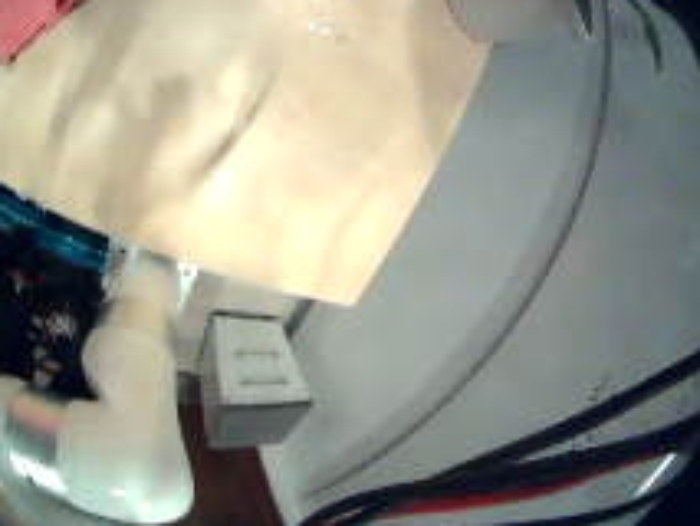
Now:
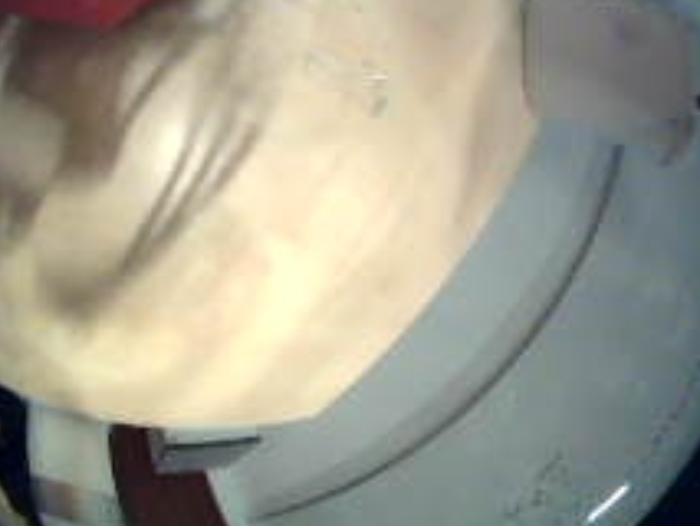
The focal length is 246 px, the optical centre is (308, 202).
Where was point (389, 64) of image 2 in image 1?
[344, 22]
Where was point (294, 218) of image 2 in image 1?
[312, 93]
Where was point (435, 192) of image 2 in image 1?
[396, 88]
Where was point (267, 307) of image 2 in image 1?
[305, 148]
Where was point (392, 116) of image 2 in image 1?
[352, 45]
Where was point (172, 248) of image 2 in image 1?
[258, 104]
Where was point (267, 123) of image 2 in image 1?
[295, 50]
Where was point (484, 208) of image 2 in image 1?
[452, 110]
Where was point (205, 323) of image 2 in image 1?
[271, 155]
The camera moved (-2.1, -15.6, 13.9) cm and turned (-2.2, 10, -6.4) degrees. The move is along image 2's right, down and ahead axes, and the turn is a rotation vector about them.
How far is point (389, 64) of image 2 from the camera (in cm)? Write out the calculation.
Match in image 1: (344, 22)
Lens distortion: too large to triangulate
Estimated depth ≈ 12.6 cm
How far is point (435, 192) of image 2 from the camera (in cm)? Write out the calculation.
Match in image 1: (396, 88)
Lens distortion: too large to triangulate
Estimated depth ≈ 19.6 cm
